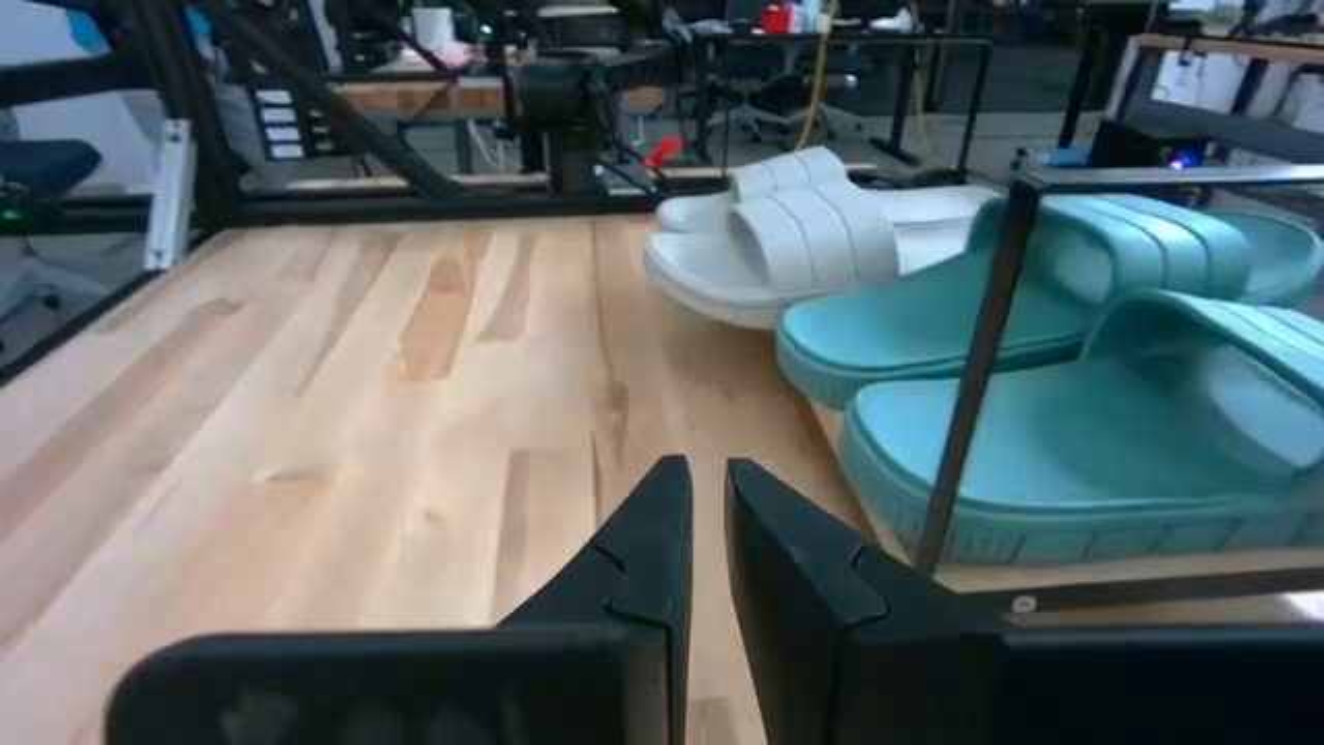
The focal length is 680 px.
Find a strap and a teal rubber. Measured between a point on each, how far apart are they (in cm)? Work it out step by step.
Strap: at (811, 234), depth ≈ 39.2 cm
Teal rubber: at (1147, 452), depth ≈ 24.8 cm
Offset across the image ≈ 14.2 cm
Depth offset = 39.2 - 24.8 = 14.4 cm
Total distance = √(offset across the image² + depth offset²) = √(14.2² + 14.4²) = 20.2 cm
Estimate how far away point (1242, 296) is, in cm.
30.0
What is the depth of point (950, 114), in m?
4.816
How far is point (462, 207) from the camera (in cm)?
71.1
